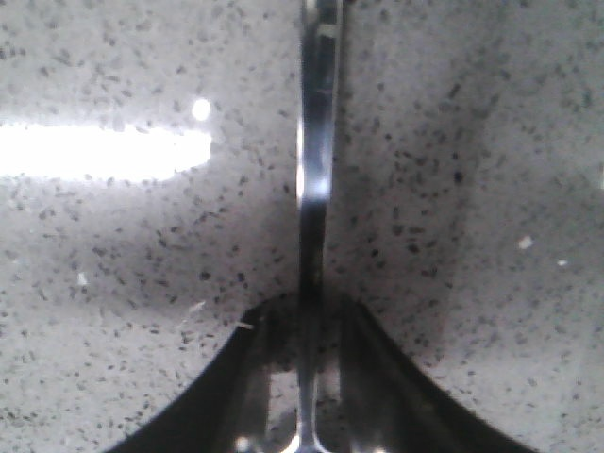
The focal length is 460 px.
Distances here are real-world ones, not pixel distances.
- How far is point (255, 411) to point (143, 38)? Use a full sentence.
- Between point (255, 411) and point (143, 38), the distance is 7.8 centimeters.
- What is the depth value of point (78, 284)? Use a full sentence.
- The camera is separated from point (78, 284) by 11.7 centimeters.
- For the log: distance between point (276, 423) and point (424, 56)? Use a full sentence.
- A straight line from point (276, 423) to point (424, 56) would be 10.7 centimeters long.
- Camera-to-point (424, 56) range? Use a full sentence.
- Point (424, 56) sits 10.3 centimeters from the camera.
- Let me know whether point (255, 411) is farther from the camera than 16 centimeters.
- no
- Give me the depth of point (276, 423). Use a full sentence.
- Looking through the camera, point (276, 423) is about 13.7 centimeters away.
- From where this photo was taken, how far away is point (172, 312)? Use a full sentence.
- Relative to the camera, point (172, 312) sits at a depth of 12.2 centimeters.
